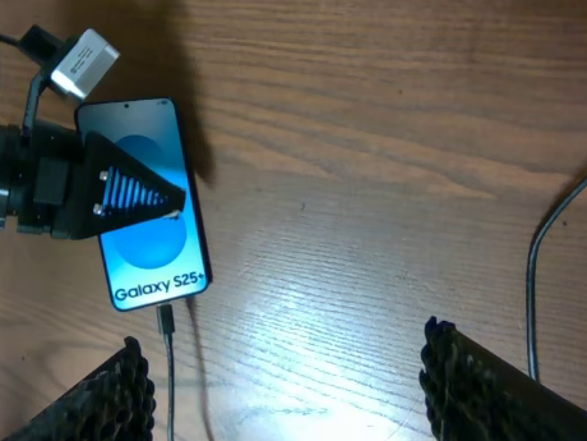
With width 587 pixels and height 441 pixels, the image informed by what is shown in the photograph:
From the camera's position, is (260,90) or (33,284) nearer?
(260,90)

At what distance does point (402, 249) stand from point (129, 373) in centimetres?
23.1

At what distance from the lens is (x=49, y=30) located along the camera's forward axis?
0.352 m

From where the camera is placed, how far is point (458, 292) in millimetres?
285

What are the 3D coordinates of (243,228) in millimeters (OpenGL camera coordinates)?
(-40, -6, -323)

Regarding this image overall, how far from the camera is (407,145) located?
0.932 ft

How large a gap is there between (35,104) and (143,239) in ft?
0.372

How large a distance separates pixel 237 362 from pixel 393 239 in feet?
0.526

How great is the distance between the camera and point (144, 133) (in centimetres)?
29.9

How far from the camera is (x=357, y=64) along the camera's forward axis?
0.287 metres

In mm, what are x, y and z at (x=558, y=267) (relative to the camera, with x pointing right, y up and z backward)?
(167, -30, -268)

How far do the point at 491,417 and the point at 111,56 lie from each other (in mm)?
278

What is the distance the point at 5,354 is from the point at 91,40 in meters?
0.343

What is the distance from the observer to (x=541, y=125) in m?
0.262

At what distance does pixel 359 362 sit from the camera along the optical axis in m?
0.309

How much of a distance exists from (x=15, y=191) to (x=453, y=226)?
274 mm

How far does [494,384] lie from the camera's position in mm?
73

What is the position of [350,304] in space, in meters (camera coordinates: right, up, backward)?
(0.041, -0.062, -0.306)

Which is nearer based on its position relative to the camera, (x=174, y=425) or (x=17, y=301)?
(x=174, y=425)

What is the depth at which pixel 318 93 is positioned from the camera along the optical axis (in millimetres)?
296

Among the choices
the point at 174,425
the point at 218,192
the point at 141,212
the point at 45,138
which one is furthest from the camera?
the point at 174,425

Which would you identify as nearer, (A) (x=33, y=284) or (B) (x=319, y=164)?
(B) (x=319, y=164)

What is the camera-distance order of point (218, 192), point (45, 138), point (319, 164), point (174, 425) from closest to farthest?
point (45, 138), point (319, 164), point (218, 192), point (174, 425)
